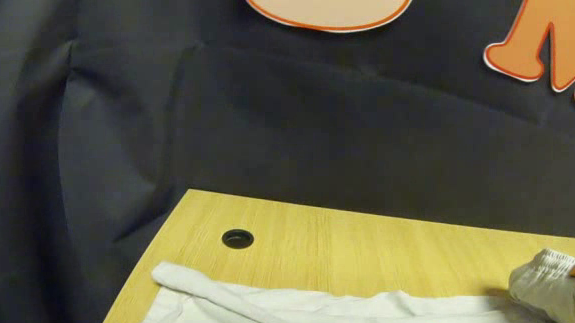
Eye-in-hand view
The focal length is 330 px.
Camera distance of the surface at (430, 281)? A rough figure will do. About 495 mm.
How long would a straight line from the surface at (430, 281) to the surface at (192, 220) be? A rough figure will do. ~482 mm
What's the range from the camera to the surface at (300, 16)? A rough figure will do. Its depth is about 479 mm.
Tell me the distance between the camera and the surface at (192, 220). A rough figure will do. 622 mm or so.
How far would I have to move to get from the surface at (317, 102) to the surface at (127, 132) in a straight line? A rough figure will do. 369 mm or so.
